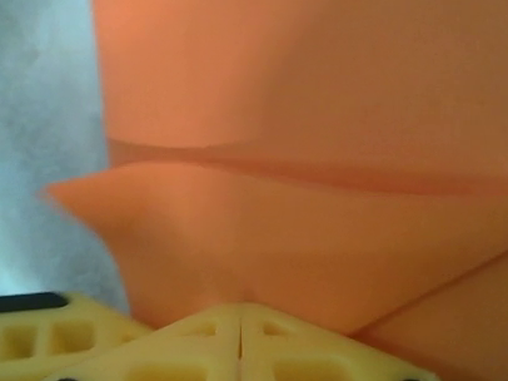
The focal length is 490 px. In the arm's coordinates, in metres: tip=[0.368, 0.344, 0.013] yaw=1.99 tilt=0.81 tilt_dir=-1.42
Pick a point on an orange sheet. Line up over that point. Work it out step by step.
Orange sheet: pixel (369, 40)
Going straight down, the gripper lands at: (260, 316)
Error right in the image ≈ 0.022 m
Error up in the image ≈ 0.054 m
Image right, in the arm's axes = (cos(yaw), sin(yaw)) = (cos(1.99), sin(1.99)) = (-0.407, 0.913)
Image up, in the arm's axes = (-sin(yaw), cos(yaw)) = (-0.913, -0.407)
Move = error right × image right + error up × image up = 0.022 × (-0.407, 0.913) + 0.054 × (-0.913, -0.407) = (-0.058, -0.002) m
Goal = tip + move = (0.368, 0.344) + (-0.058, -0.002) = (0.310, 0.342) m
Distance to move = √((-0.058)² + (-0.002)²) = 0.058 m
Lined up to begin with (within 0.02 m)? 0.058 ≥ 0.02, so no
